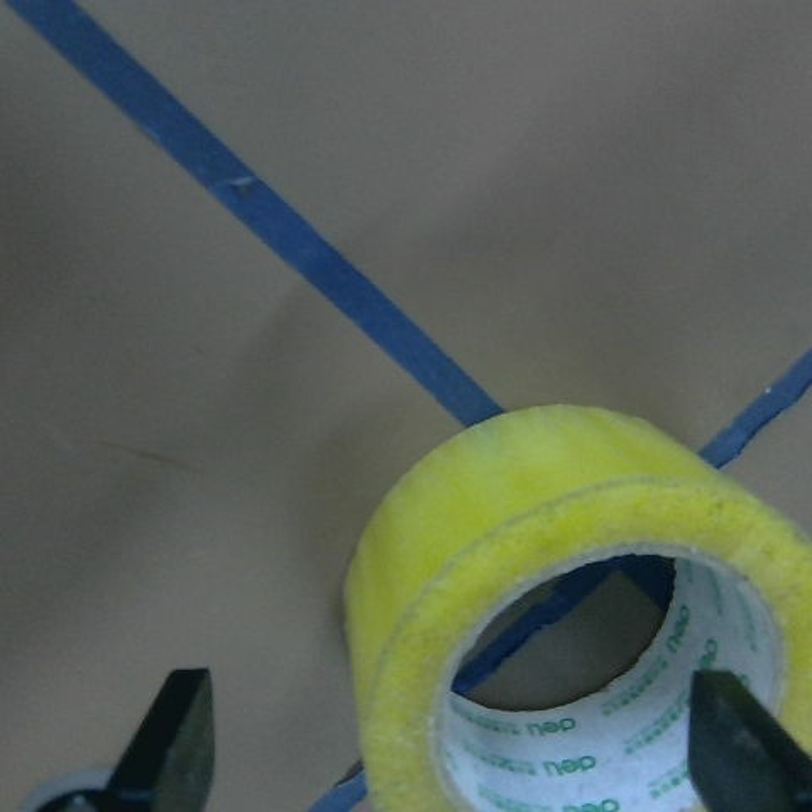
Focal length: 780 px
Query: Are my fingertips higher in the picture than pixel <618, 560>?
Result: No.
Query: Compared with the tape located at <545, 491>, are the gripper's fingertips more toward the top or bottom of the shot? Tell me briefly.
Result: The gripper's fingertips are nearer the bottom of the shot than the tape located at <545, 491>.
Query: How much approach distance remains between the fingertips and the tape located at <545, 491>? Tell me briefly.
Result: 0.01 m more.
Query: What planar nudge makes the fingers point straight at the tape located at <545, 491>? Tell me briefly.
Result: Adjust 0.02 m right and 0.04 m up.
